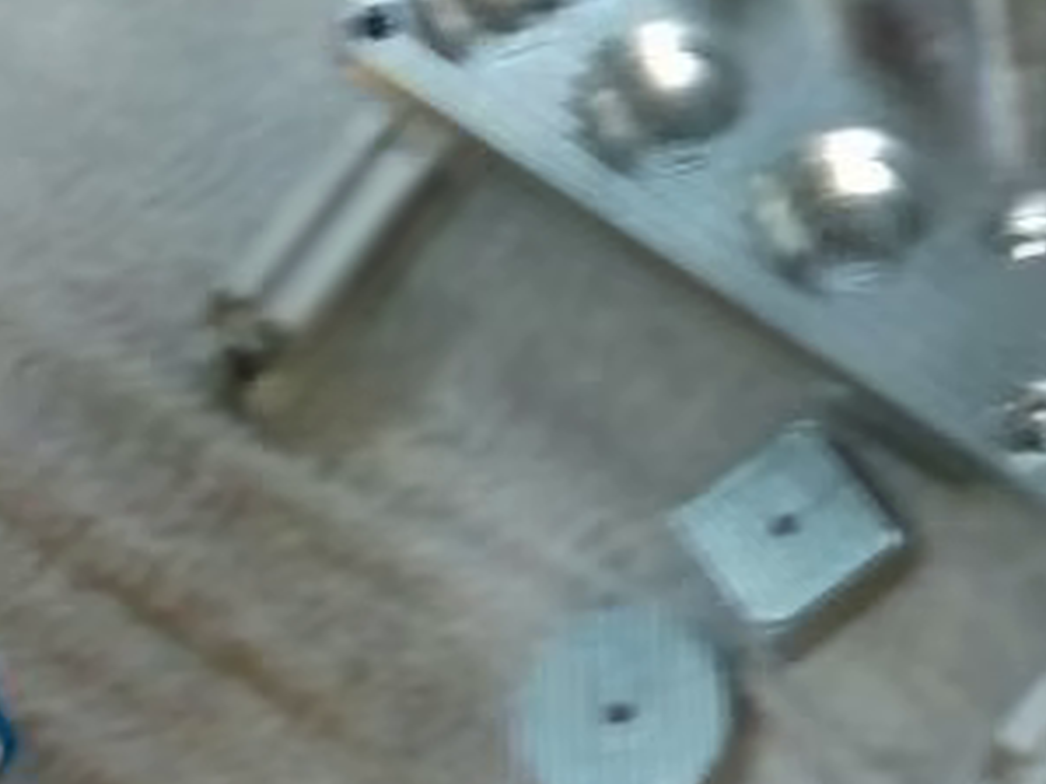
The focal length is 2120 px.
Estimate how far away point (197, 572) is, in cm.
53.4
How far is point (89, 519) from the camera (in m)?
0.543
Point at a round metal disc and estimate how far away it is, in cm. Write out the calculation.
Position in the image: (627, 698)
Endpoints: (532, 669), (719, 763)
Span in pixels = √((719 − 532)² + (763 − 669)²) = 209 px
Actual span ≈ 4.9 cm
Depth = focal length × actual span ÷ span in pixels = 2120 × 4.9 ÷ 209 = 49.7 cm
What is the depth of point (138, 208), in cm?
56.6
